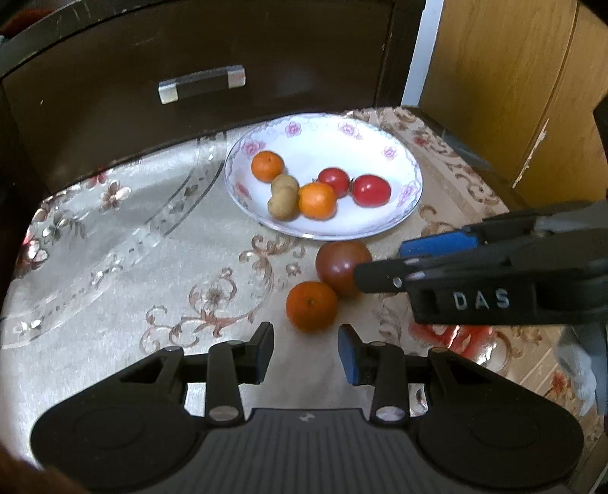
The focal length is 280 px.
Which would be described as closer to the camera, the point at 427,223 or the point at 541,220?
the point at 541,220

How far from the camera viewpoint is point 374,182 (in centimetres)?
23.4

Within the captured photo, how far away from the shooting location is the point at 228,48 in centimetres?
22.1

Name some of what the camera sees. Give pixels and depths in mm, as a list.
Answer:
- beige cloth (114, 266): 213 mm
- orange mandarin (312, 306): 182 mm

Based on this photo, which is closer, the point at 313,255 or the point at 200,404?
the point at 200,404

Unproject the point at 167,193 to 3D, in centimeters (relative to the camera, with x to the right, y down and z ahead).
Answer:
(-14.3, -7.3, 26.2)

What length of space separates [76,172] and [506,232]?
0.417 m

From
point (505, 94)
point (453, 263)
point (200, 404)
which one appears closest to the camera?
point (453, 263)

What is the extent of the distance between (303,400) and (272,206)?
145 mm

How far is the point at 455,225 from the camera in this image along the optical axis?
25.7 centimetres

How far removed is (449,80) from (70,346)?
3.375 feet

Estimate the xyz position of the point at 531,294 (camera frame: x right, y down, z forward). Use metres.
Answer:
(0.065, 0.009, 0.062)

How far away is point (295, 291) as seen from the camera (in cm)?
18.7

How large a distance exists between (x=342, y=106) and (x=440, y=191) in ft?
0.562

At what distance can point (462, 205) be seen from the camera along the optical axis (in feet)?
0.899

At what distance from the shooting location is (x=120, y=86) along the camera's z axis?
0.656ft

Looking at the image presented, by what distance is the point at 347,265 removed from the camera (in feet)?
0.619

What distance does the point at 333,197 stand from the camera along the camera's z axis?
0.226 metres
